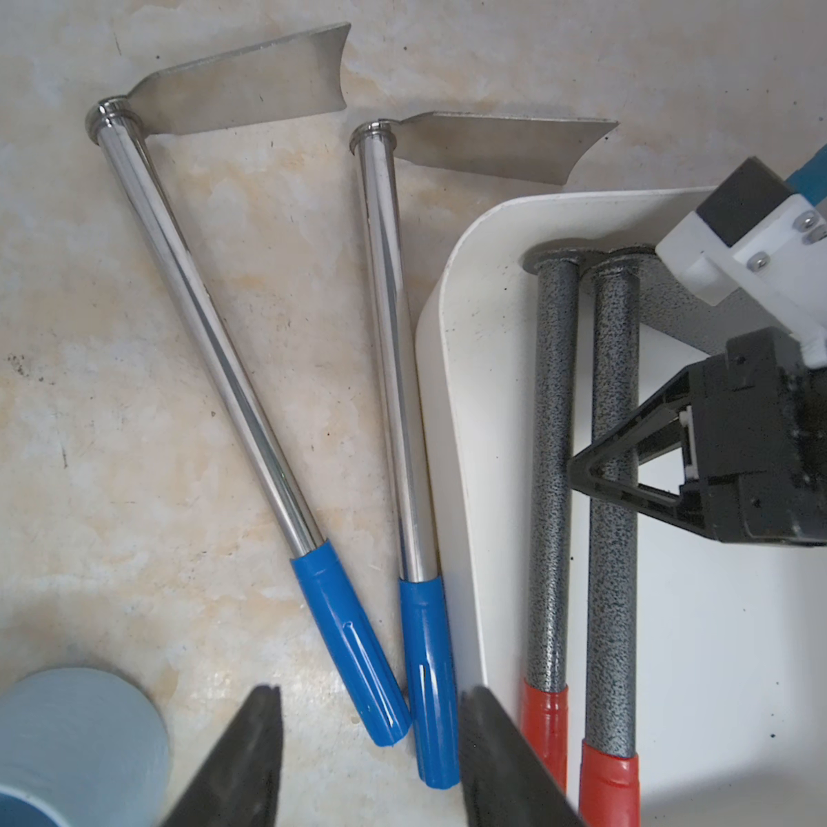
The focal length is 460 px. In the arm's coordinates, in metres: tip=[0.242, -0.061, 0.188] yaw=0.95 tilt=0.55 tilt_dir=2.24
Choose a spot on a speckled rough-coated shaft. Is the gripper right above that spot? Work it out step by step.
Speckled rough-coated shaft: pixel (559, 268)
Spot straight below the gripper: (303, 542)
Gap right in the image ≈ 0.130 m
Gap up in the image ≈ 0.134 m
Image right, in the arm's axes = (cos(yaw), sin(yaw)) = (cos(0.95), sin(0.95)) = (0.582, 0.813)
Image up, in the arm's axes = (-sin(yaw), cos(yaw)) = (-0.813, 0.582)
Move = gap right × image right + gap up × image up = 0.130 × (0.582, 0.813) + 0.134 × (-0.813, 0.582) = (-0.033, 0.184) m
Goal = tip + move = (0.242, -0.061) + (-0.033, 0.184) = (0.209, 0.123) m
Length of the move = √((-0.033)² + 0.184²) = 0.187 m
Lined up (within 0.02 m)? 0.187 ≥ 0.02, so no
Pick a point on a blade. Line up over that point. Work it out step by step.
Blade: pixel (280, 78)
Spot straight below the gripper: (303, 542)
Gap right in the image ≈ -0.013 m
Gap up in the image ≈ 0.231 m
Image right, in the arm's axes = (cos(yaw), sin(yaw)) = (cos(0.95), sin(0.95)) = (0.582, 0.813)
Image up, in the arm's axes = (-sin(yaw), cos(yaw)) = (-0.813, 0.582)
Move = gap right × image right + gap up × image up = -0.013 × (0.582, 0.813) + 0.231 × (-0.813, 0.582) = (-0.195, 0.124) m
Goal = tip + move = (0.242, -0.061) + (-0.195, 0.124) = (0.047, 0.063) m
Length of the move = √((-0.195)² + 0.124²) = 0.231 m
Already lined up (within 0.02 m)? 0.231 ≥ 0.02, so no
